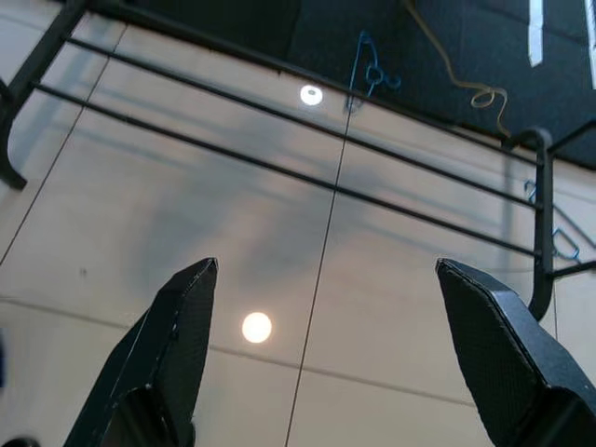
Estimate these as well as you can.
Estimate depth: the surface at (489, 242). Use mm.
=> 879
Tell me if the surface at (344, 361) is farther away than the surface at (326, 48).
=> No.
Is the surface at (502, 299) located more distant from the camera compared to the surface at (583, 164)?
=> No.
I'd like to know the distance between the surface at (520, 309) and the surface at (502, 299). Use mm.
=> 4
How much is the distance from the surface at (344, 361) to the surface at (583, 164) in mm?
=> 868
What is the true 3D distance from the surface at (326, 48) to the surface at (489, 242) in mm?
=> 635
